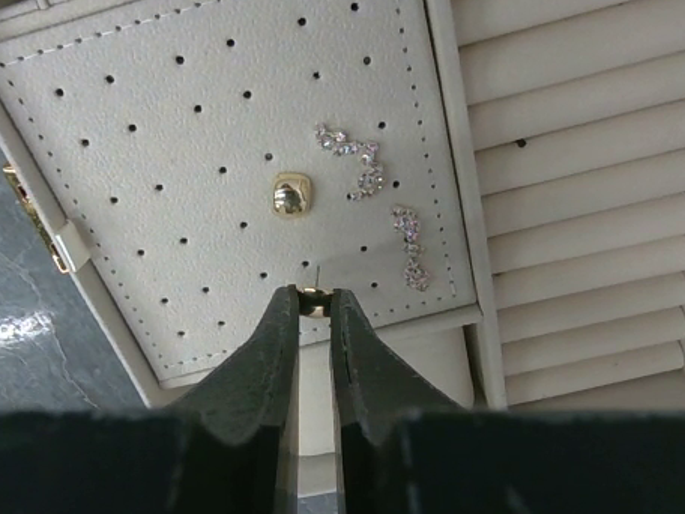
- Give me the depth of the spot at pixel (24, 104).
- 12.7 centimetres.
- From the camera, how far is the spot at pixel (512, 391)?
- 19.6 centimetres.
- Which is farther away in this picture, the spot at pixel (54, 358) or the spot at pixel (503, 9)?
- The spot at pixel (54, 358).
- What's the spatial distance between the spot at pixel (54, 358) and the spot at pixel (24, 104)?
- 17.8 centimetres.
